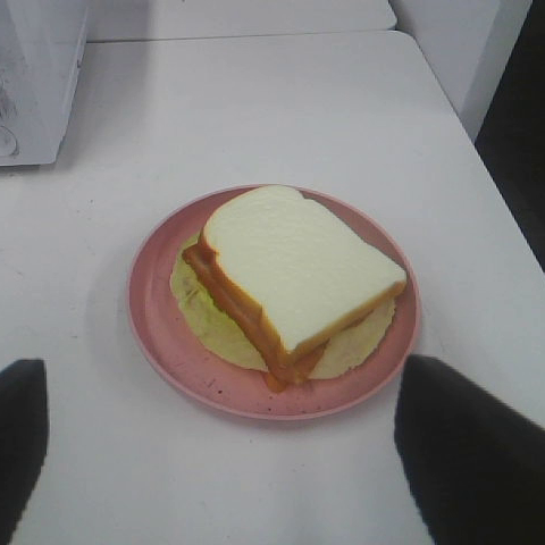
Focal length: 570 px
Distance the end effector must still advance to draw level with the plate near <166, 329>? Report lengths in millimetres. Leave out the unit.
264
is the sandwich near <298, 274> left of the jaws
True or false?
false
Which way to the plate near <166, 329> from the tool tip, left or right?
left
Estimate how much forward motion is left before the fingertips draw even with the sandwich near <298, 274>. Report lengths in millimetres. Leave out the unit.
254
